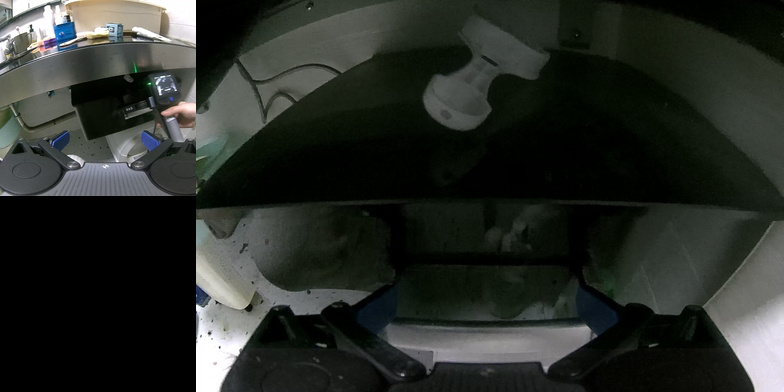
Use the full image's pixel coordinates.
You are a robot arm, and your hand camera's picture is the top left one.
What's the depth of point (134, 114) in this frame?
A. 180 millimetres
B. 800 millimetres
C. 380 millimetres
C. 380 millimetres
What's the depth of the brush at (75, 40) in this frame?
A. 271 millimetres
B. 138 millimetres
A. 271 millimetres
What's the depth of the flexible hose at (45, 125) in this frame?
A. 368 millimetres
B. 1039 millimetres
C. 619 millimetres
C. 619 millimetres
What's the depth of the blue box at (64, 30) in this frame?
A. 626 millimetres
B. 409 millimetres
B. 409 millimetres
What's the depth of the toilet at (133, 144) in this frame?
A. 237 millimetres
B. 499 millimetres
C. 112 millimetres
B. 499 millimetres
